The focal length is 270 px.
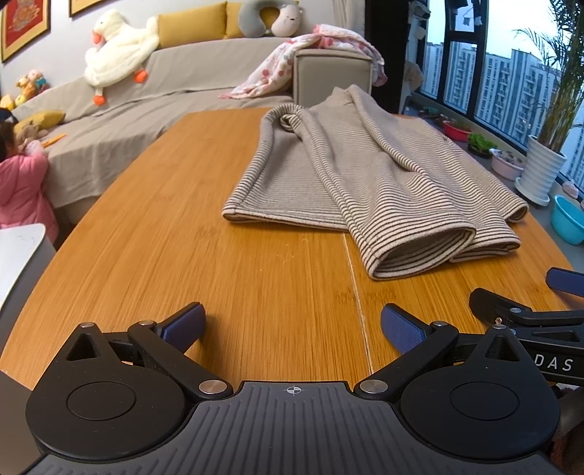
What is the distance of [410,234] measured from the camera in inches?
6.35

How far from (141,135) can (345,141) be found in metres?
0.762

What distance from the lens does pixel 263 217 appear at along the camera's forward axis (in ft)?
0.701

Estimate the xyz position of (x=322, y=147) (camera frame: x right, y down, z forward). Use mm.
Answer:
(34, -105, 295)

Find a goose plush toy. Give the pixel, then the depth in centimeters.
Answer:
[117, 73], 103.0 centimeters

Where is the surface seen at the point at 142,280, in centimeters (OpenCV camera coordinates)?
(-10.8, 2.8, 17.5)

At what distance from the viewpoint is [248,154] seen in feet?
1.112

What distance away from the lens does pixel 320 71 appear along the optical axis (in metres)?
0.709

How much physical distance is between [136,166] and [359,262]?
12.80 inches

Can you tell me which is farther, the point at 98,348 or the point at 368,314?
the point at 368,314

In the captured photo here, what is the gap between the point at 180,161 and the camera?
32.9 centimetres

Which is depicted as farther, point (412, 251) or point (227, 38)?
point (227, 38)

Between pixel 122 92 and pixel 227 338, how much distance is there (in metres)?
1.608

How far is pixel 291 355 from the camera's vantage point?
0.138 meters

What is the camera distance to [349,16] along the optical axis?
2.965 feet

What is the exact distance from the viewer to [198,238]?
21.1 centimetres

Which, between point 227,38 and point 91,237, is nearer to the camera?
point 91,237

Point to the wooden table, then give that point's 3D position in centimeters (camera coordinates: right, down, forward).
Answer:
(183, 256), at (-8.3, 1.2, 19.4)

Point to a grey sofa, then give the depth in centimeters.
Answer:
(164, 99), 105.2 centimeters

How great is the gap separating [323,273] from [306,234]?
0.142 feet
